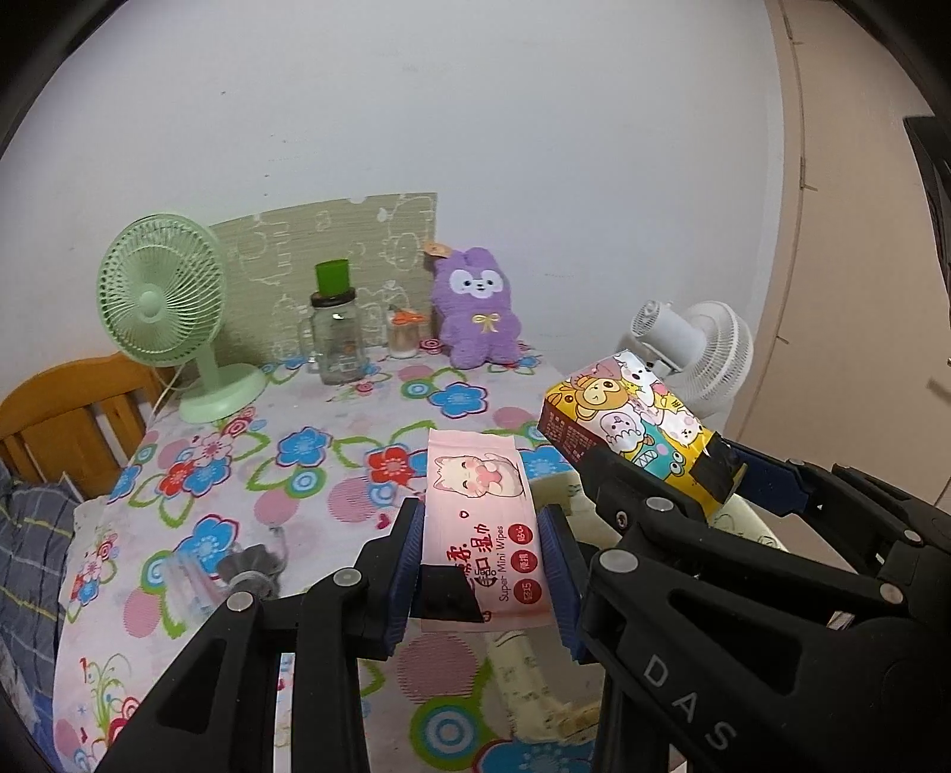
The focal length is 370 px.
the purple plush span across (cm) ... 11.9
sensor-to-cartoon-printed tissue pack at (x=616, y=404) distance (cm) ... 12.3
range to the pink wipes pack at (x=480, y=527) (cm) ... 11.8
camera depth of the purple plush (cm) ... 57.4
